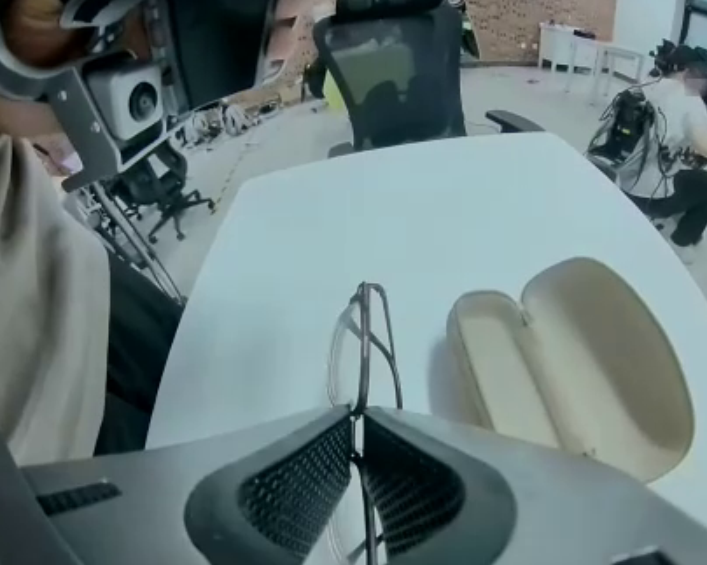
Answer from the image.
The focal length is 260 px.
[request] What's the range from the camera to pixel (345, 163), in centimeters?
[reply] 43.8 centimeters
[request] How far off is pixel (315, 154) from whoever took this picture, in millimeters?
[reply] 2281 millimeters
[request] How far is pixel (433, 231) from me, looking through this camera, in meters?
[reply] 0.298 meters
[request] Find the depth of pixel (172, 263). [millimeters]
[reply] 1751 millimeters
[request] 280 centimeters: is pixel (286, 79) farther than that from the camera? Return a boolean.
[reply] True
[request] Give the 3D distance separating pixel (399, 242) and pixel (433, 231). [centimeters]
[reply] 4.2 centimeters
